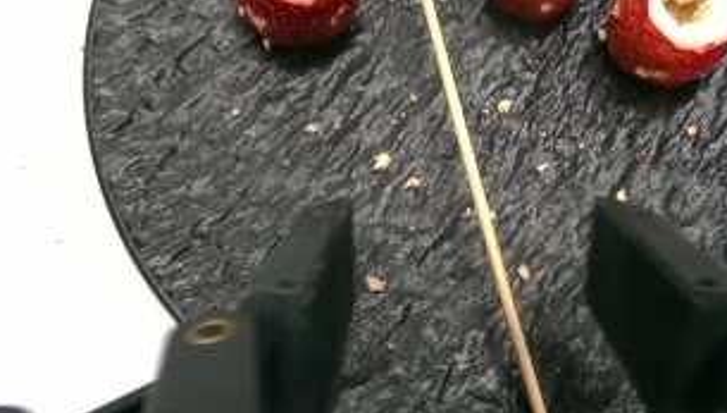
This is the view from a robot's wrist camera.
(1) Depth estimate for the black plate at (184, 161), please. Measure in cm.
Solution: 12.8
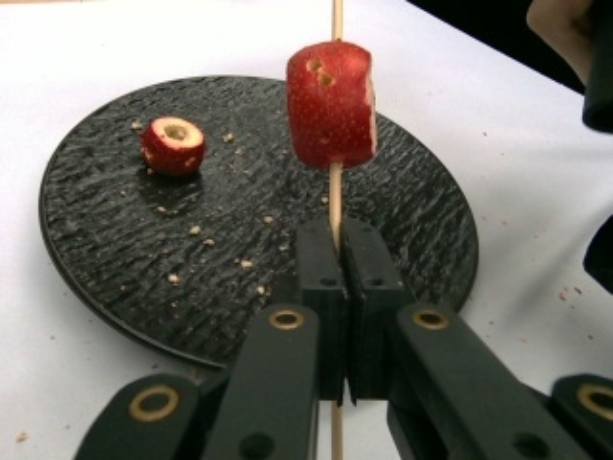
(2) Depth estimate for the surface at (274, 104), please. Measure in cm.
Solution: 27.0
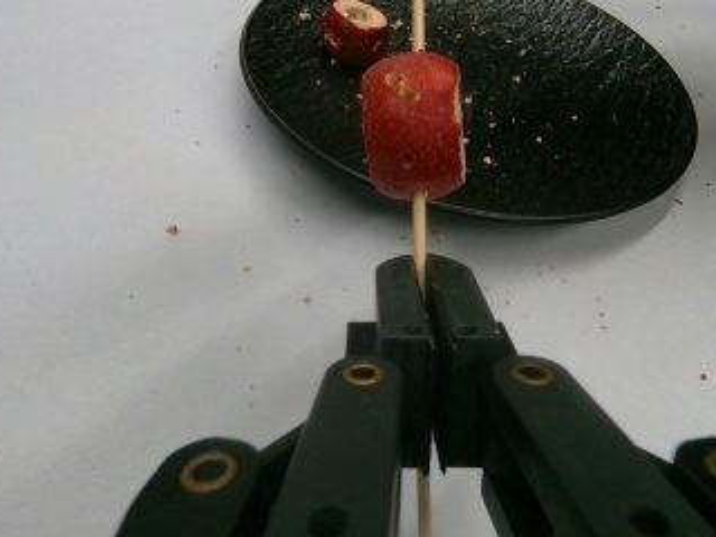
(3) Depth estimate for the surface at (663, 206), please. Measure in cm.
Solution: 20.8
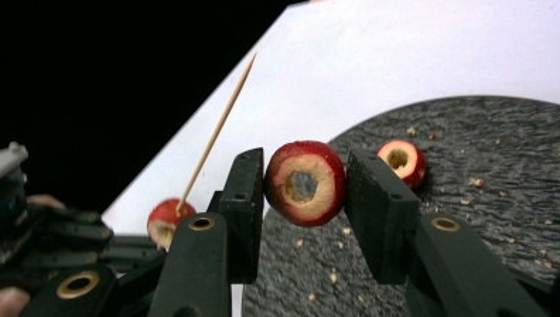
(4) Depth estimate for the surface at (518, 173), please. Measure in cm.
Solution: 15.1
